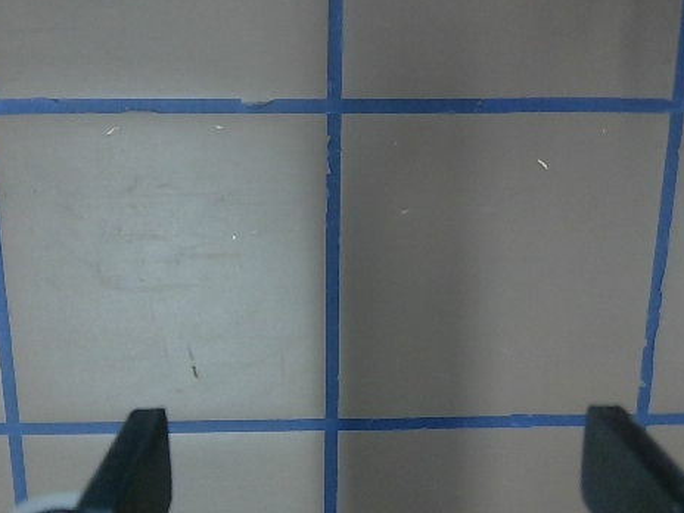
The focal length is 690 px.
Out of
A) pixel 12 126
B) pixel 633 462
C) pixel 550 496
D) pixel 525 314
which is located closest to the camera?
pixel 633 462

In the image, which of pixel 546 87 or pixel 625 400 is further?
pixel 625 400

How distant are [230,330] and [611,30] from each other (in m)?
0.338

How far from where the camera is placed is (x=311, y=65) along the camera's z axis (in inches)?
18.32

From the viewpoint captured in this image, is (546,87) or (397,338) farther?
(397,338)

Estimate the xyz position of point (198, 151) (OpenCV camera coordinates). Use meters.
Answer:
(-0.099, -0.073, 0.475)

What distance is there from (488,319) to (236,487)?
0.233 meters

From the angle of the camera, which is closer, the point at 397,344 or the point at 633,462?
the point at 633,462

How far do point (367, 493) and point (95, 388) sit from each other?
22.4 centimetres

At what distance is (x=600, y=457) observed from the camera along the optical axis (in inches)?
5.38

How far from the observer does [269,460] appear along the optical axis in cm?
53.0

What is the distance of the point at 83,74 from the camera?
1.506 ft

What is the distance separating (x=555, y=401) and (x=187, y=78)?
359 mm

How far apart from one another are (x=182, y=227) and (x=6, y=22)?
17.7cm

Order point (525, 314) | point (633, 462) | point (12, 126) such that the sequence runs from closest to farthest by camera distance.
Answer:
1. point (633, 462)
2. point (12, 126)
3. point (525, 314)

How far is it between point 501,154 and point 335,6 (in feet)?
0.500

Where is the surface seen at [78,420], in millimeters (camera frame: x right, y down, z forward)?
(-198, 124, 515)

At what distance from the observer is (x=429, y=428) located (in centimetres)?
53.1

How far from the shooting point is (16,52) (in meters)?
0.454

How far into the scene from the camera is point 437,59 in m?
0.469

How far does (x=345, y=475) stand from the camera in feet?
1.761

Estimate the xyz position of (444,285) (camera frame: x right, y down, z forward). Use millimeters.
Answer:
(75, 21, 505)

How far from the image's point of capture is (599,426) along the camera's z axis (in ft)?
0.451
